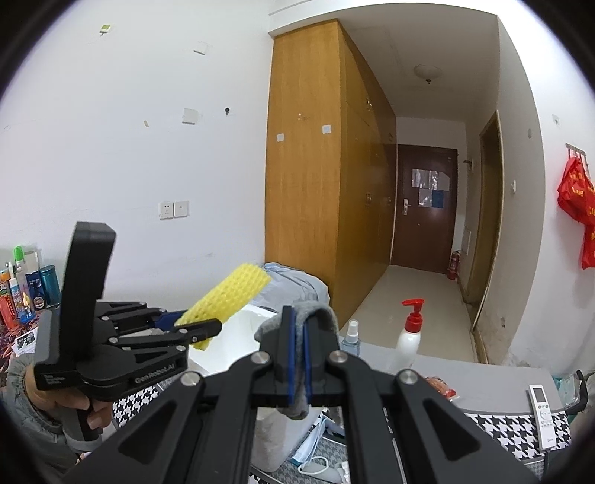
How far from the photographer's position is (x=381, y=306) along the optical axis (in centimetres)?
227.1

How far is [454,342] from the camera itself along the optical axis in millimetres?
1517

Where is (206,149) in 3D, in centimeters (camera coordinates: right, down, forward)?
(-53.1, -60.0, 115.0)

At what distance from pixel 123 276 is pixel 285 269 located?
108.0cm

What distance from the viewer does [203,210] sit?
1.227m

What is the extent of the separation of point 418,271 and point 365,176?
224.8 centimetres

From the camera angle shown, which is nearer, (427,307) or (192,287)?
(192,287)

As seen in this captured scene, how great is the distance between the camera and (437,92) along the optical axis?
6.263 ft

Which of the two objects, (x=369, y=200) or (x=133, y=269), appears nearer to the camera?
(x=133, y=269)

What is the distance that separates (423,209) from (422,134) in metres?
1.255

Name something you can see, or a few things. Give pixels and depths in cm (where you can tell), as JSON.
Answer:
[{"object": "grey cloth", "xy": [323, 317], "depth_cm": 11.4}, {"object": "yellow sleeve", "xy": [231, 294], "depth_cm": 22.0}, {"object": "box", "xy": [219, 353], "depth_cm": 32.4}, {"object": "remote", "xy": [543, 409]}, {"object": "small spray bottle", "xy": [351, 337], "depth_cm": 38.8}]

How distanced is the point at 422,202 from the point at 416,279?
49.27 inches

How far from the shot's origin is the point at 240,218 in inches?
58.79

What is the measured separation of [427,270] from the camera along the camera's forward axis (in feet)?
10.976

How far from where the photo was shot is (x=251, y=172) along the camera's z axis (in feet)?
4.916

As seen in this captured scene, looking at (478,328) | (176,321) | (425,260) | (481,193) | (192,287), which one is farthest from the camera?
(425,260)

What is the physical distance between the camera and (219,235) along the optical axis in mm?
1361

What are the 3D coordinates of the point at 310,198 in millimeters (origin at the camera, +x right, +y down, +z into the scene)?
(85, -364, 1474)
